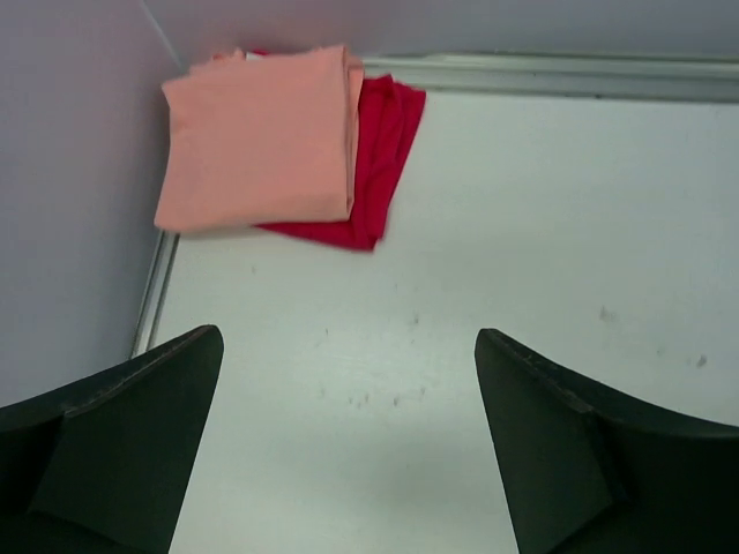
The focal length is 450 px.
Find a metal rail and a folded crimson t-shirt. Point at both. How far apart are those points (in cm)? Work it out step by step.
Metal rail: pixel (554, 75), depth ≈ 54.6 cm
Folded crimson t-shirt: pixel (392, 151), depth ≈ 51.8 cm
Gap in the image plane ≈ 22.6 cm
Depth gap = 54.6 - 51.8 = 2.8 cm
Total distance = √(gap in the image plane² + depth gap²) = √(22.6² + 2.8²) = 22.8 cm
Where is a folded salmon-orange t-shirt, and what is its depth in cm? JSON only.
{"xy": [260, 139], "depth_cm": 50.7}
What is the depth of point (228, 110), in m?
0.522
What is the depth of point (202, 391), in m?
0.134
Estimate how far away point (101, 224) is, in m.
0.503
